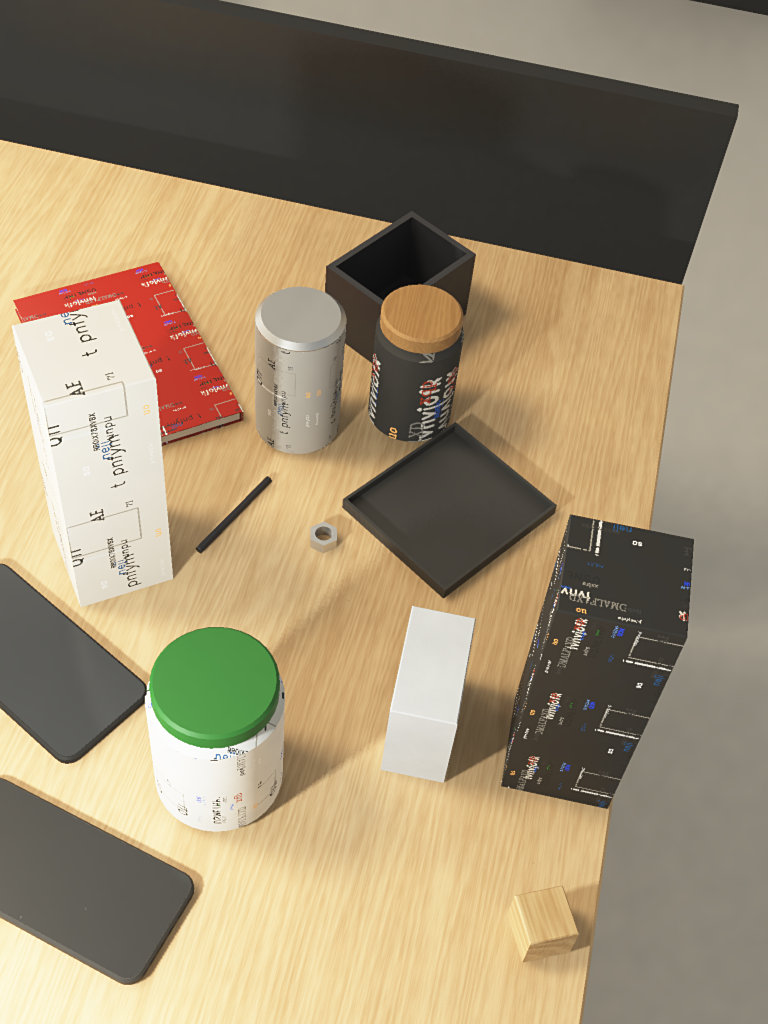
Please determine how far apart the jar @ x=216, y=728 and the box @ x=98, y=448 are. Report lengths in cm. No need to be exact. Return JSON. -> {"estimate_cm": 19}
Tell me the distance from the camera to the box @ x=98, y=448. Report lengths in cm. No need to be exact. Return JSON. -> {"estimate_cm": 83}
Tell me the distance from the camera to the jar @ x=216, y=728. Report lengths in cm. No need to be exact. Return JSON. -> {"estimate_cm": 77}
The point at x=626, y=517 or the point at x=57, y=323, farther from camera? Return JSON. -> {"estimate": "point at x=626, y=517"}
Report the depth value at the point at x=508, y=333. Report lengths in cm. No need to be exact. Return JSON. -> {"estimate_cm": 115}
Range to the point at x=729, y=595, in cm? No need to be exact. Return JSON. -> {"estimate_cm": 190}
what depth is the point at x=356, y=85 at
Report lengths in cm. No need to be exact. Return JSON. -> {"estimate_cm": 126}
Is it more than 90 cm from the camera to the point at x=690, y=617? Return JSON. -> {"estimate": true}
